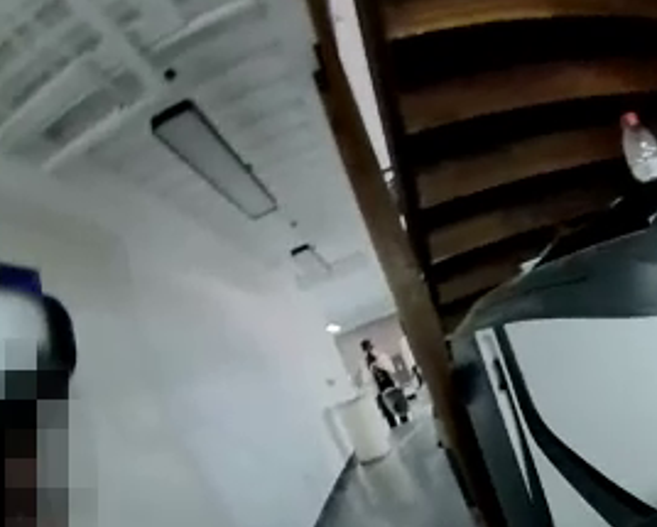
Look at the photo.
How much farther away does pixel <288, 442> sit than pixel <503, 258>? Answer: 1.1 meters
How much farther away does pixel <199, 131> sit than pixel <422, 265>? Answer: 0.3 meters
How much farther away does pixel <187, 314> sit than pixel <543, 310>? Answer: 2.1 meters
